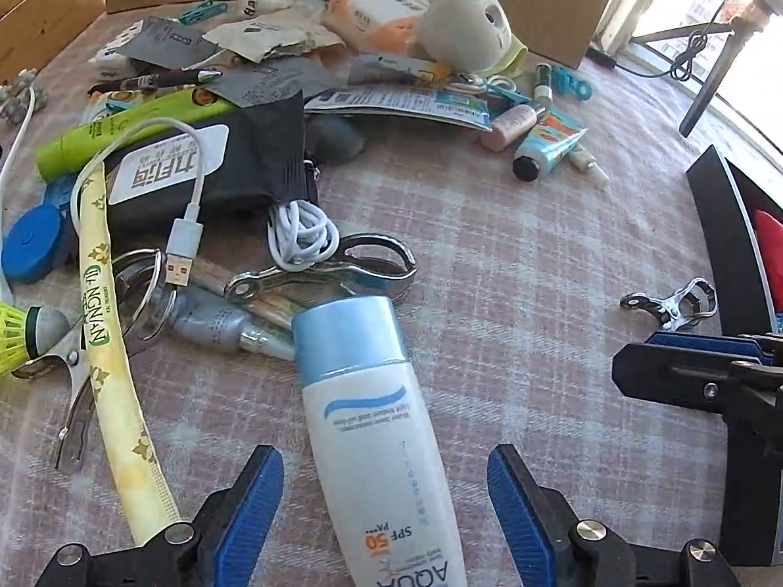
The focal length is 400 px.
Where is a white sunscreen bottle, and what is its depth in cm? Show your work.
Position in the image: (373, 444)
Opposite edges: (321, 487), (439, 454)
Apparent size = sqrt((439 - 321)**2 + (487 - 454)**2) = 123 px
Actual size ~ 4.4 cm
Depth = focal length * actual size / apparent size = 400 * 4.4 / 123 = 14.3 cm
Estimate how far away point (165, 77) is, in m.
0.194
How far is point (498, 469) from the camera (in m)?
0.106
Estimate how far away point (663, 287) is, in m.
0.222
